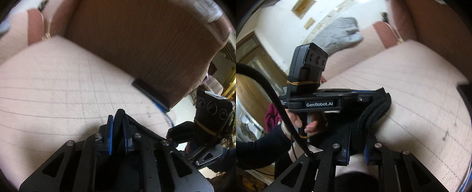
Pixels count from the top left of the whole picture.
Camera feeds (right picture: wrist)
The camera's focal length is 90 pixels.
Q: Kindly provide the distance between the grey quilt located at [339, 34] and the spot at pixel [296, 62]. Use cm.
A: 61.7
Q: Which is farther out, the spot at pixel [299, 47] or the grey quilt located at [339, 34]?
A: grey quilt located at [339, 34]
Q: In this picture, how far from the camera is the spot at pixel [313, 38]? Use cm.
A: 74.3
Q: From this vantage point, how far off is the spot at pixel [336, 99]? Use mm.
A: 101
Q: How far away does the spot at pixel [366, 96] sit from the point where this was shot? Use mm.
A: 134
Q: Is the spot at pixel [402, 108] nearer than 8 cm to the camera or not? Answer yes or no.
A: no
